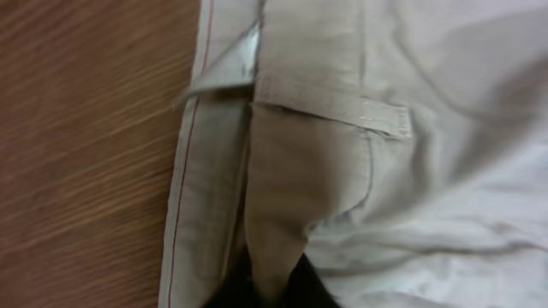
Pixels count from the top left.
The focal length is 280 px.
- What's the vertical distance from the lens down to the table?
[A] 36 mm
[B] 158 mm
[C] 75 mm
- [B] 158 mm
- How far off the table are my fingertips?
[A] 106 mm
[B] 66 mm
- [B] 66 mm
